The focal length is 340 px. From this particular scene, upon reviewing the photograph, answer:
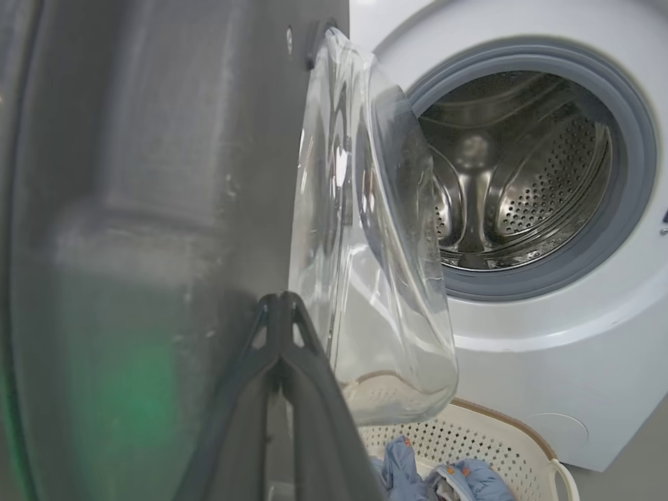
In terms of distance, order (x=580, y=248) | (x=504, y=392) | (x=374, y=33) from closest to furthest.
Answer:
(x=374, y=33) → (x=580, y=248) → (x=504, y=392)

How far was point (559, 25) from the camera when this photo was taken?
1.205 feet

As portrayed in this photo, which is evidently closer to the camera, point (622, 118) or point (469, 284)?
point (622, 118)

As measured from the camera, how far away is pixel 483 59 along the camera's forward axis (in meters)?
0.394

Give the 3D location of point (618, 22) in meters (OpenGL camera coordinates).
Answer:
(0.283, 0.227, -0.355)

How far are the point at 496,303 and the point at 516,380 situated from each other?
0.419 ft

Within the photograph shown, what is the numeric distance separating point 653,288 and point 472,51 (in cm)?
36.2

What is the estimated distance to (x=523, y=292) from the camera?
510mm

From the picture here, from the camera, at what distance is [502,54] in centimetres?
38.8

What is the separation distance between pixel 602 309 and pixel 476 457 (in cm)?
29.2

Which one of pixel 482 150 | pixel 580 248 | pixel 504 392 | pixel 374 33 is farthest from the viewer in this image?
pixel 482 150

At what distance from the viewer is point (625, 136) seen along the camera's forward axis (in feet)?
1.305

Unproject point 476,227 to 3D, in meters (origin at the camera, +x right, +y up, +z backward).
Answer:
(0.315, 0.050, -0.817)

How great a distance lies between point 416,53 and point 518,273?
324mm

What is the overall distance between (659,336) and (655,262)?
97 millimetres

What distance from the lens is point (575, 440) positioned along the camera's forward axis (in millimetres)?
570

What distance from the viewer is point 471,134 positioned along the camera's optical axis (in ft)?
2.435

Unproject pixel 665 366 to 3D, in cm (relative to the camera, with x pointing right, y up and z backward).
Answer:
(42.9, -15.0, -48.2)

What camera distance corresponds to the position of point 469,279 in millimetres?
532

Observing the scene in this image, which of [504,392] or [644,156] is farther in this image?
[504,392]

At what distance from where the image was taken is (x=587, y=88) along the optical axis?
0.391m

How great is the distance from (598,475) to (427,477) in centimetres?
29.9
